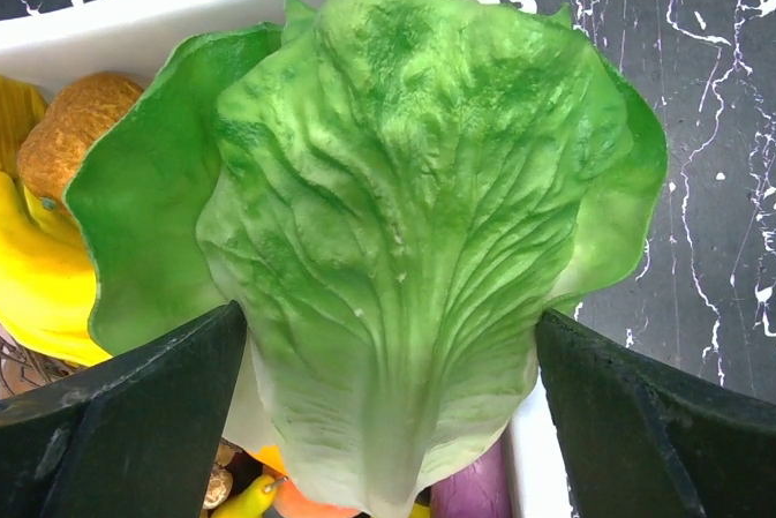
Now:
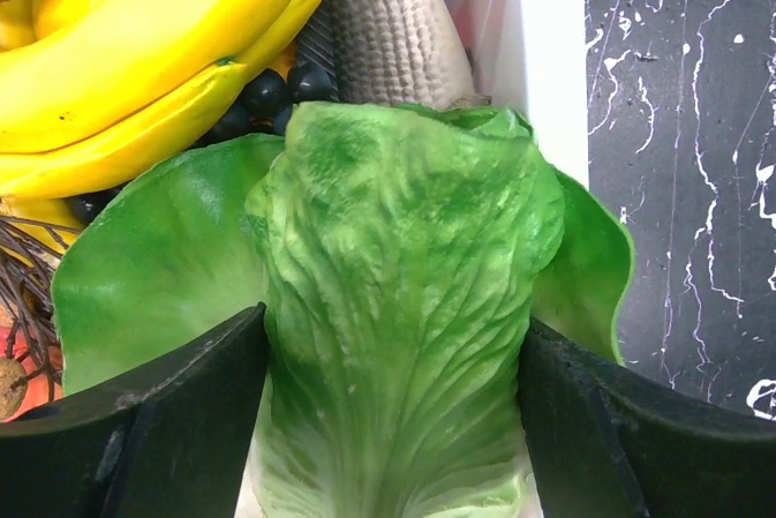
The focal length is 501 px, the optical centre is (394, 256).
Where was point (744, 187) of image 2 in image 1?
[745, 308]
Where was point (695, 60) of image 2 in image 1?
[682, 196]
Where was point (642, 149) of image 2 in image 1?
[641, 276]
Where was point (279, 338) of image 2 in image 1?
moved
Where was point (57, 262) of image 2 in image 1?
hidden
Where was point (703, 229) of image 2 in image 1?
[710, 347]
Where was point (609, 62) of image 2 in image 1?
hidden
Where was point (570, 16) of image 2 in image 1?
hidden
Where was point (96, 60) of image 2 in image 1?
hidden
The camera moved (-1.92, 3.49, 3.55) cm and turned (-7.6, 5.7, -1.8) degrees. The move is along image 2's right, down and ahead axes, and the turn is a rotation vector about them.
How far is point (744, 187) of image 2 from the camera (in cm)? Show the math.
Same point in image 1: (745, 308)
Lens distortion: small
Corrected for the turn = (745, 308) rotated by (7.6, -5.7, 1.8) degrees = (673, 250)
Disparity in x = 673 − 744 = -71 px
Pixels from centre = 673 − 394 = 279 px
Depth = (focal length × move right − pixels from centre × move ahead) ÷ disparity = (501 × (-1.92) − 279 × 3.55) ÷ (-71) = (-961.92 − 990.45) ÷ (-71) = -1952.37 ÷ (-71) = 27.5 cm
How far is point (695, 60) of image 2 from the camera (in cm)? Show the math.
Same point in image 1: (682, 196)
Lens distortion: small
Corrected for the turn = (682, 196) rotated by (7.6, -5.7, 1.8) degrees = (627, 140)
Disparity in y = 140 − 60 = 80 px
Pixels from centre = 140 − 256 = -116 px
Depth = (focal length × move down − pixels from centre × move ahead) ÷ disparity = (501 × 3.49 − (-116) × 3.55) ÷ 80 = (1748.49 − (-411.8)) ÷ 80 = 2160.29 ÷ 80 = 27.0 cm
